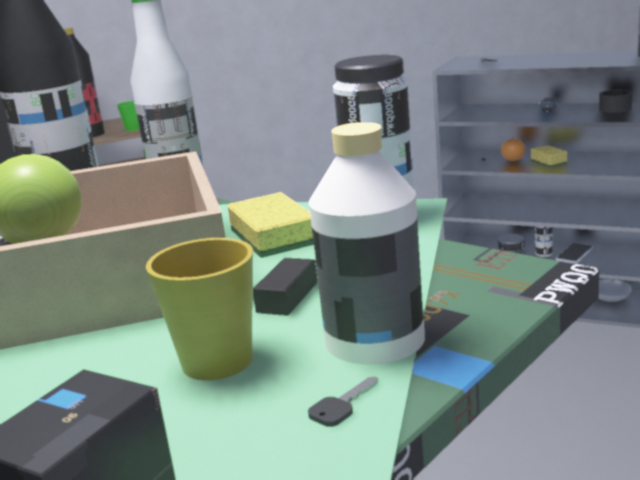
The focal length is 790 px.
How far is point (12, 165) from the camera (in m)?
0.60
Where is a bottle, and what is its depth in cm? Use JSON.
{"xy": [161, 88], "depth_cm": 80.1}
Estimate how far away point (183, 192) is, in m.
0.77
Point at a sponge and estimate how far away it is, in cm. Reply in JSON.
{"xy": [271, 224], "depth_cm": 69.4}
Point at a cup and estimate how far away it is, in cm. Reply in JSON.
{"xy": [207, 304], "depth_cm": 48.1}
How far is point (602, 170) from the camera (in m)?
2.32
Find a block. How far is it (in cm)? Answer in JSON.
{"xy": [285, 286], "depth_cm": 58.0}
